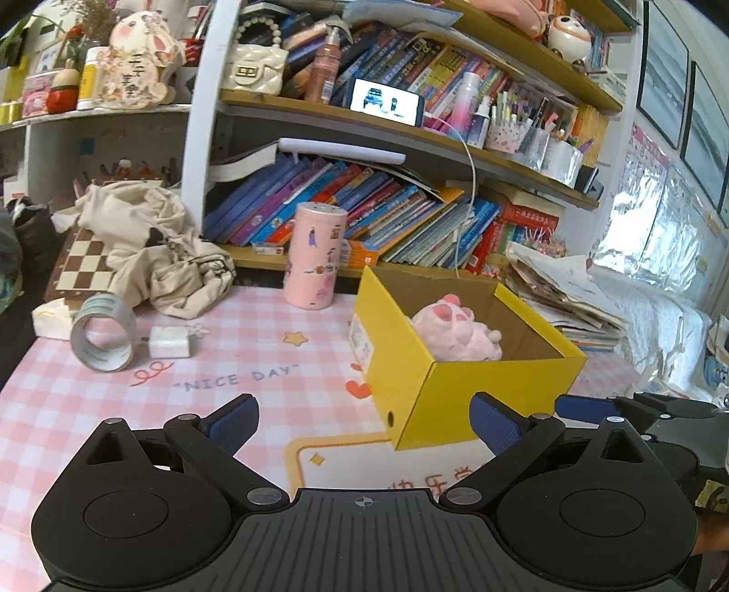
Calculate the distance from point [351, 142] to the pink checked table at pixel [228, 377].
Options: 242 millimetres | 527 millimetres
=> 527 millimetres
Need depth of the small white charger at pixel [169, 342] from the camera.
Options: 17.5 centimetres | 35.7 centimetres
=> 35.7 centimetres
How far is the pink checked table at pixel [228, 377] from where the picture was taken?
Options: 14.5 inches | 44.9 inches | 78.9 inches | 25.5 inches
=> 14.5 inches
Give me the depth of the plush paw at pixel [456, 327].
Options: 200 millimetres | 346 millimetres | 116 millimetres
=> 346 millimetres
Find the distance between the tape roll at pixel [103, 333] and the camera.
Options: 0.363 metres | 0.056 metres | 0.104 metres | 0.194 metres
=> 0.363 metres
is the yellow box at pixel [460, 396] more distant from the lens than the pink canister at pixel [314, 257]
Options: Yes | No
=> No
